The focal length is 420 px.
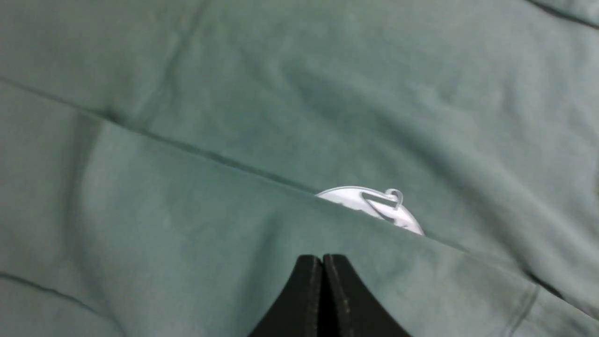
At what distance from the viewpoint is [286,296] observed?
0.298 feet

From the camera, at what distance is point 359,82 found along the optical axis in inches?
10.09

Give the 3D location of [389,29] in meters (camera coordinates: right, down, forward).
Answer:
(0.051, -0.092, 0.267)

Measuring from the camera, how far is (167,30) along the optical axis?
0.269 m

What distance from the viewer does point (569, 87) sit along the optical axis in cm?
25.8

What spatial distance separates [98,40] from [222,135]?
0.106 m

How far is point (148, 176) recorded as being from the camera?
24.5cm

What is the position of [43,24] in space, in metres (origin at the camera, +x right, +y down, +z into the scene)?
(-0.172, -0.099, 0.277)

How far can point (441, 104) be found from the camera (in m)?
0.254

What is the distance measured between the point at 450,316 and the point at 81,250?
202mm

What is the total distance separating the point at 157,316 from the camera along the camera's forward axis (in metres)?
0.224

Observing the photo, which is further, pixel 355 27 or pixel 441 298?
pixel 355 27

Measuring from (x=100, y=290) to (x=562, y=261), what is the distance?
0.818 ft

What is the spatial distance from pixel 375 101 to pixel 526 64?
3.81 inches

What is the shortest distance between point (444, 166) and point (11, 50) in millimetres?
281

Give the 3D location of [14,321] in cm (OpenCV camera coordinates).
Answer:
(-16.0, 7.9, 23.0)

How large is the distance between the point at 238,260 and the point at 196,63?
124 millimetres

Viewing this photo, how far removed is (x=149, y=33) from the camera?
10.61 inches

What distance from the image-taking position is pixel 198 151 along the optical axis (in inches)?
9.77
